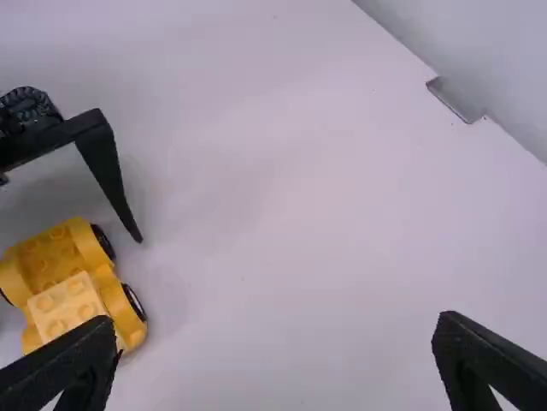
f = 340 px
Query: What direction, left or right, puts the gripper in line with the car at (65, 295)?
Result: left
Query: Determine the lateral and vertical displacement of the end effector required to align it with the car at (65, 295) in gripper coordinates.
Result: left: 11.5 centimetres / down: 4.8 centimetres
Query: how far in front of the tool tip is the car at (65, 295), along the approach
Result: 7.1 centimetres
